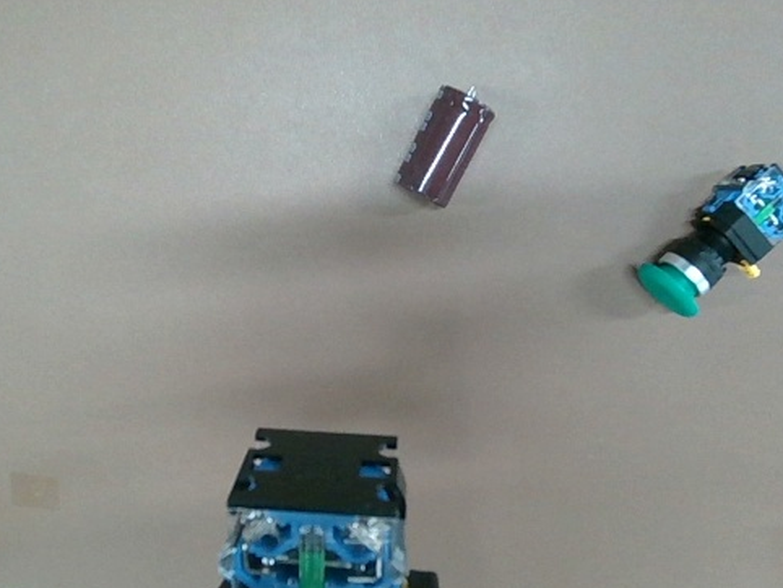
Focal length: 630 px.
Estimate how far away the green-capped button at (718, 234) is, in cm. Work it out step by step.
Physical size ≈ 4.5 cm
Opposite edges: (696, 213), (759, 273)
Apparent size = √((759 - 696)² + (273 - 213)²) = 87 px
Depth = focal length · physical size / apparent size = 630 · 4.5 / 87 = 32.6 cm
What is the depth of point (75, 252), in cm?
34.4
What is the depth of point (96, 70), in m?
0.314
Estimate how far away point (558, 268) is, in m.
0.346
